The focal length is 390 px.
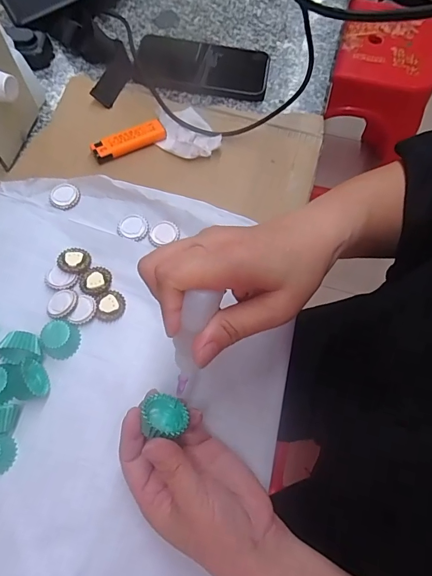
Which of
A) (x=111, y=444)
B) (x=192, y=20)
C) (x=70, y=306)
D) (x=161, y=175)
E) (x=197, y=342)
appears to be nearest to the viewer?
(x=197, y=342)

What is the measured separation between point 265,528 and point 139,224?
0.896ft

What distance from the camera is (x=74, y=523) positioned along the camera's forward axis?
0.939ft

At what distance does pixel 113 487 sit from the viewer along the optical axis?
0.295 metres

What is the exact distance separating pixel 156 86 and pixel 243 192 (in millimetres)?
187

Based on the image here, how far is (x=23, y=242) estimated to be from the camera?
37.2cm

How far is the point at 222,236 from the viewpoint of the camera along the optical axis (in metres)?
0.216

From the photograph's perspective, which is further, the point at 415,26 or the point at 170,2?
the point at 415,26

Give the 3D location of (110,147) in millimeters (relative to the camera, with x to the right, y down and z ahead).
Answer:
(-110, -147, 411)

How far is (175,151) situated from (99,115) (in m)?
0.109

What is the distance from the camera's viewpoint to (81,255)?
1.188 ft

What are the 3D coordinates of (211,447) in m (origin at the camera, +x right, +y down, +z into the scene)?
(-0.003, 0.119, 0.293)

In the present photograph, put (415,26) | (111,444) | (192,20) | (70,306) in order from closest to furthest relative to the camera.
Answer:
1. (111,444)
2. (70,306)
3. (192,20)
4. (415,26)

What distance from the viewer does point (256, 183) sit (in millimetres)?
424

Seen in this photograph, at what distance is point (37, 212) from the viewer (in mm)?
385

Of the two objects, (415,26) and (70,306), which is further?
(415,26)

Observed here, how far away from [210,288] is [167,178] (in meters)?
0.247

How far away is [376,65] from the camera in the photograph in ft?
2.873

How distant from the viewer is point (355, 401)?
1.204 feet

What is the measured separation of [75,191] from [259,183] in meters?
0.190

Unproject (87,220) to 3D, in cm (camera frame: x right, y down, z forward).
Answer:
(-12.4, -6.5, 37.9)

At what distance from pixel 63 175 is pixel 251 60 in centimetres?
27.6

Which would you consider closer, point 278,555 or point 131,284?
point 278,555
